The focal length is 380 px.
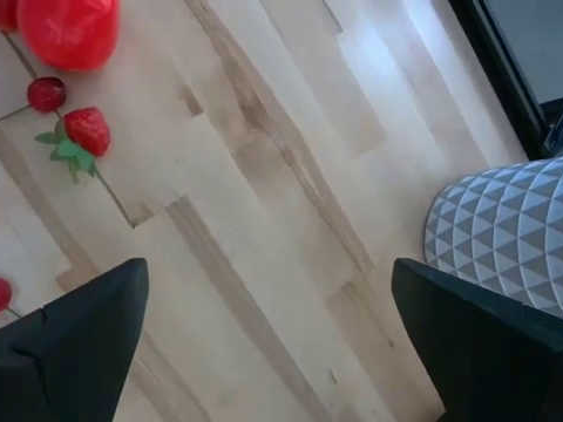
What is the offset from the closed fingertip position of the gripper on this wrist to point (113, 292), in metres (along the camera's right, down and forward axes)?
(-0.036, -0.001, -0.031)

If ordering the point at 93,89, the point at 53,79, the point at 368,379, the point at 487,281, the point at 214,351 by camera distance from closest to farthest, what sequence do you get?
the point at 53,79
the point at 93,89
the point at 214,351
the point at 487,281
the point at 368,379

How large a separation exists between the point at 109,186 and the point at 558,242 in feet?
0.924

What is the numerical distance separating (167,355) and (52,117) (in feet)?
0.574

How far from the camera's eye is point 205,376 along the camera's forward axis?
26.3 centimetres

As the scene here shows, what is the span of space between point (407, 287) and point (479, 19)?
36.9 cm

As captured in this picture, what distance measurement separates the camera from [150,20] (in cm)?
26.3

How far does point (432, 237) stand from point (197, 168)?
20.5 centimetres

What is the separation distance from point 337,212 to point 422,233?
8.8cm

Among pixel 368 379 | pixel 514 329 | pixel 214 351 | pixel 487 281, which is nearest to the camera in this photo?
pixel 514 329

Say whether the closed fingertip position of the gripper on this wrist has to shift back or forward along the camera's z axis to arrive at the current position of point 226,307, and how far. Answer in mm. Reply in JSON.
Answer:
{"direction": "forward", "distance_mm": 163}

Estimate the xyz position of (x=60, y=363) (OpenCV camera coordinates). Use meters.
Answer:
(-0.036, 0.025, 0.059)

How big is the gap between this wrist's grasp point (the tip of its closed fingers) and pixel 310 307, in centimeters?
20.0

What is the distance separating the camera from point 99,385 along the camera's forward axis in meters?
0.074

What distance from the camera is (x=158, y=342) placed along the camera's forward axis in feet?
0.826

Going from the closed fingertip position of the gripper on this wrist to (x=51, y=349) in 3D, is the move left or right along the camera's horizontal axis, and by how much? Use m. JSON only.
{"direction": "left", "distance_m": 0.036}

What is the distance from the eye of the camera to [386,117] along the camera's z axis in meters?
0.341

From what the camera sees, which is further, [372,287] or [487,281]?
[372,287]

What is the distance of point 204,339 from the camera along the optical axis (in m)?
0.265

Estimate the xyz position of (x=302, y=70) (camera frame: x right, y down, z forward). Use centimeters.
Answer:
(1.6, -11.3, 31.0)

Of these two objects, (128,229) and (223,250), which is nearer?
(128,229)

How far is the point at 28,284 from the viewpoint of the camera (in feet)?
0.727

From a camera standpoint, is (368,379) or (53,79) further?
(368,379)

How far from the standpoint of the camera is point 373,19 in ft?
1.122

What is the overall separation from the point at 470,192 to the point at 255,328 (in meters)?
0.201

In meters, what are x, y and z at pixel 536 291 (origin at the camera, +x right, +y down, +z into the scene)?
(0.163, 0.052, 0.260)

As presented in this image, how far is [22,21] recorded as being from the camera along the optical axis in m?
0.199
